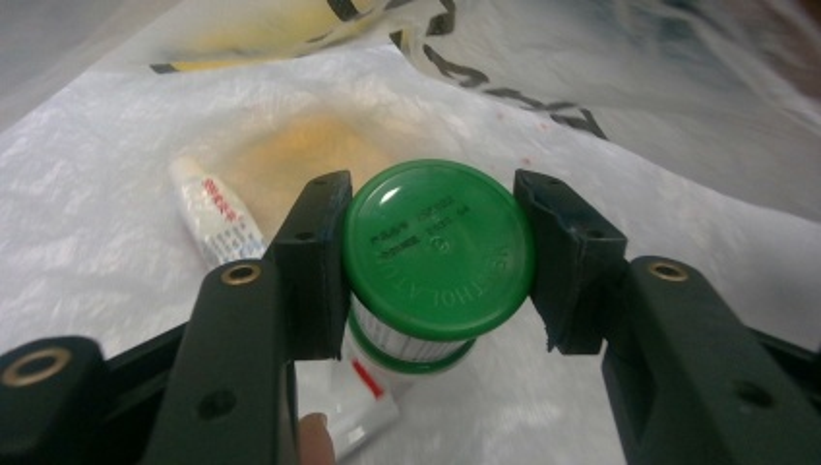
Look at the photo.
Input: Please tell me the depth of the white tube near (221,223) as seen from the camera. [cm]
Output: 16
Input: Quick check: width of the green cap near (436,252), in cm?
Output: 4
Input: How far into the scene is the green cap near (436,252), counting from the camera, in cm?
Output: 8
